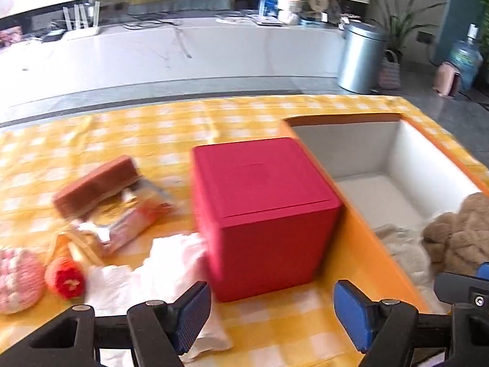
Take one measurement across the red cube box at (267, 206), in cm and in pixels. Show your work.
Physical size ≈ 16.0 cm
Edges: (252, 140), (286, 288)
Apparent size = √((286 - 252)² + (288 - 140)²) = 152 px
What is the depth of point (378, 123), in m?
0.472
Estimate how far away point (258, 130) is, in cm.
59.4
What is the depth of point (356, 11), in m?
1.955
